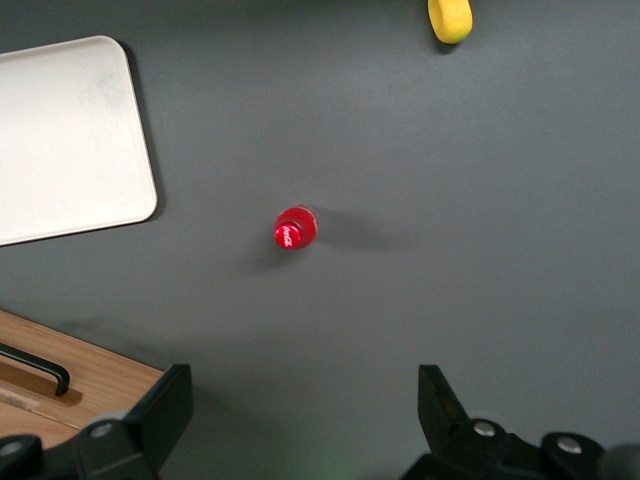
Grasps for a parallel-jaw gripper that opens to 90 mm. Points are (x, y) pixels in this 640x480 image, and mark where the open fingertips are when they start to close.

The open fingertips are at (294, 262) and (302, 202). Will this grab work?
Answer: Yes

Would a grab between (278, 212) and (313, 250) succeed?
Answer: Yes

